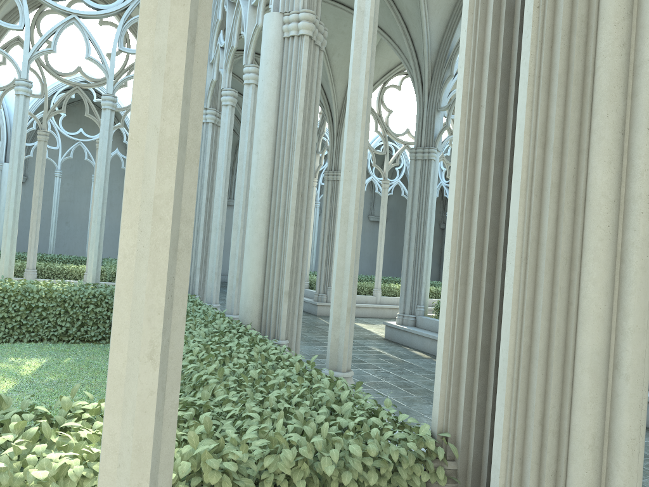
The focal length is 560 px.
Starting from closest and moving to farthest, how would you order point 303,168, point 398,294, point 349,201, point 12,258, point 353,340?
point 349,201
point 303,168
point 12,258
point 353,340
point 398,294

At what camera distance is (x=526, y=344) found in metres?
2.12

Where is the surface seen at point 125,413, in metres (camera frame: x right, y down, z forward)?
(-0.55, 0.47, 1.56)

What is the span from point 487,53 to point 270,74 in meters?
3.50

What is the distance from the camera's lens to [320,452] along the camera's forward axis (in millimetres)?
2294

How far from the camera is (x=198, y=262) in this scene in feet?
32.0

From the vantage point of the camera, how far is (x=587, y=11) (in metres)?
2.13

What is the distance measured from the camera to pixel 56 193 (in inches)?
823

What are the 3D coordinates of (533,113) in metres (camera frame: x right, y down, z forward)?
(0.80, -0.50, 2.14)

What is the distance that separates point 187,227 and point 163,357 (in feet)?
1.24

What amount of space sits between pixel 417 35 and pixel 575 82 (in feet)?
33.2

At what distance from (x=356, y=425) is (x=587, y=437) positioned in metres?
0.92

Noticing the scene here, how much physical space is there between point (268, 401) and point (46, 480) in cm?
121

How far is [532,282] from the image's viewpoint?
2.13 meters

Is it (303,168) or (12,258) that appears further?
(12,258)

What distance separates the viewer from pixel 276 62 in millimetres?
5659

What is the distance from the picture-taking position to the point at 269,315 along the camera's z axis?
18.3 feet

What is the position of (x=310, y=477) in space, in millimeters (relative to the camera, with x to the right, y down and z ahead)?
(-55, 942, 2260)

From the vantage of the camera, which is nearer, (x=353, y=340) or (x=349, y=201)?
(x=349, y=201)

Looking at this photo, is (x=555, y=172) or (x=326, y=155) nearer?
(x=555, y=172)

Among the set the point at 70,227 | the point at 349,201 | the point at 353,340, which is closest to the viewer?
the point at 349,201

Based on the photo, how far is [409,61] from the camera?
12.1 m

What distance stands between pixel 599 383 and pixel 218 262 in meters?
6.94
